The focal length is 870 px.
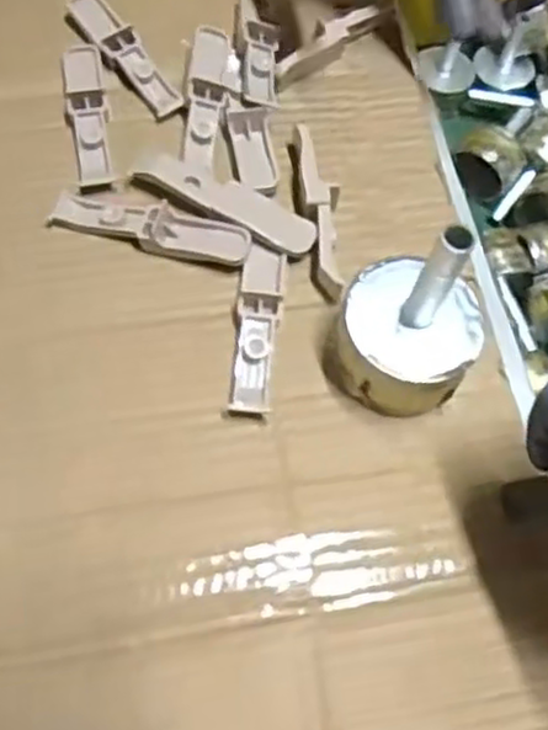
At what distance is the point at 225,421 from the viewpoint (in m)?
0.395

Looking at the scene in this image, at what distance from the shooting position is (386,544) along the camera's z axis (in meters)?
0.375

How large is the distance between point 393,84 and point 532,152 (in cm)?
35.2

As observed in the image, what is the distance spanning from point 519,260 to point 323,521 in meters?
0.435

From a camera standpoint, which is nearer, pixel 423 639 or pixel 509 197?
pixel 423 639

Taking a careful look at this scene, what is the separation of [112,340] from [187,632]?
0.135 m

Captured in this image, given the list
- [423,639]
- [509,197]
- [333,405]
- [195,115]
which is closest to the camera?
[423,639]

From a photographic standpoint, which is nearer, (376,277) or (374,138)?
(376,277)

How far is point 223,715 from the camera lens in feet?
1.126

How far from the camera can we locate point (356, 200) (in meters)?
0.457

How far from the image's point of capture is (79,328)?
41.0cm

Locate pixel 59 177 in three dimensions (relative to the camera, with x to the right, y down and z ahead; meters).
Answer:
(-0.111, -0.097, 0.445)

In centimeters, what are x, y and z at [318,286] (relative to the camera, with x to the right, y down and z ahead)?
(2.2, -3.9, 42.6)

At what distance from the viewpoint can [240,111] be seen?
0.450 m

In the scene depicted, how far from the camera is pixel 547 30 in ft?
2.703

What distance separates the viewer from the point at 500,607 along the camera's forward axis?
371 mm

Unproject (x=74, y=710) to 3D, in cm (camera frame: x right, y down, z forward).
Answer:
(-7.4, 12.8, 34.0)

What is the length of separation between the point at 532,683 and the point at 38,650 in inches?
7.63

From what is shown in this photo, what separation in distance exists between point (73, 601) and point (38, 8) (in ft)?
1.092

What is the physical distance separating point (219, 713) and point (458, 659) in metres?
0.096

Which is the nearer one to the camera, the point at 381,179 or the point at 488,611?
the point at 488,611

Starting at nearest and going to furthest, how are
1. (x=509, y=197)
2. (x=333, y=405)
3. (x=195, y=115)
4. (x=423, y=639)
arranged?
(x=423, y=639)
(x=333, y=405)
(x=195, y=115)
(x=509, y=197)

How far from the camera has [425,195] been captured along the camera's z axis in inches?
18.07
